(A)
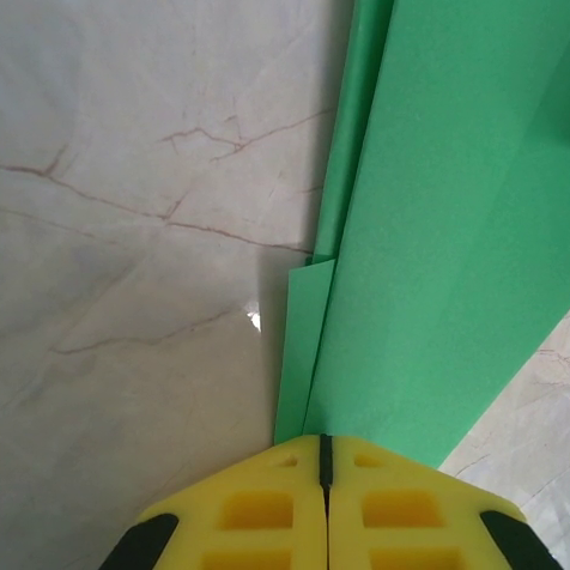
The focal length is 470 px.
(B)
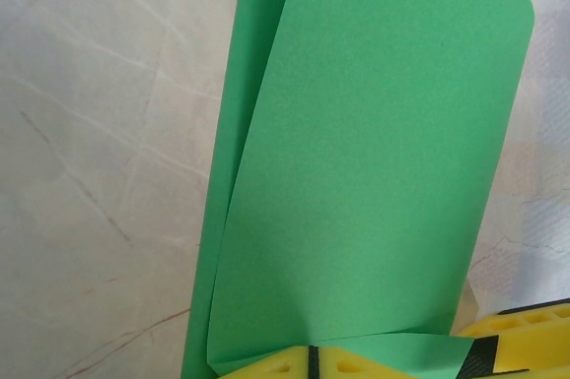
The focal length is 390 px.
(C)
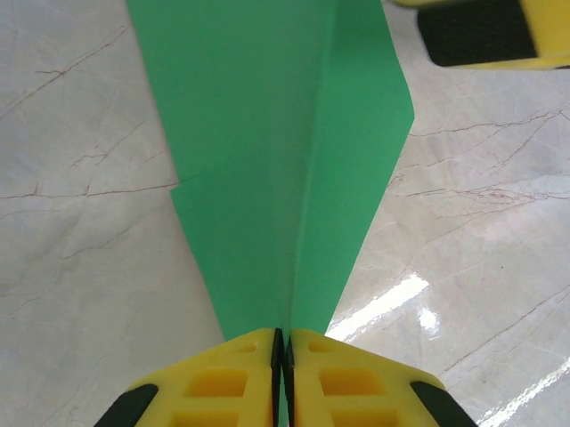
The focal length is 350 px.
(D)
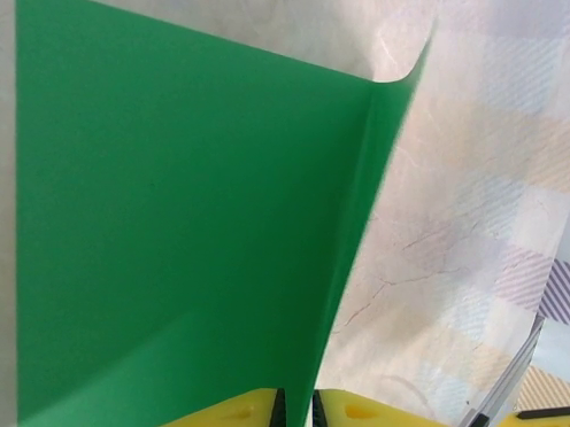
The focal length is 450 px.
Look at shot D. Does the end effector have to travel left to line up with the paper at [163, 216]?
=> yep
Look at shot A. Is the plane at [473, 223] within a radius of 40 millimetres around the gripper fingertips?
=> nope
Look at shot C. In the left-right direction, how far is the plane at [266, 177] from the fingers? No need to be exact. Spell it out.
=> five millimetres to the left
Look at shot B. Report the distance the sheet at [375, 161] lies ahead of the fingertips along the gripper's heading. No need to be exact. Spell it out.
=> twenty-two millimetres
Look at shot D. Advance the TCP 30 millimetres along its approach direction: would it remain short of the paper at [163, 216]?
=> nope
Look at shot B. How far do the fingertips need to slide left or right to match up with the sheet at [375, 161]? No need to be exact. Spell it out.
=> fifteen millimetres to the right
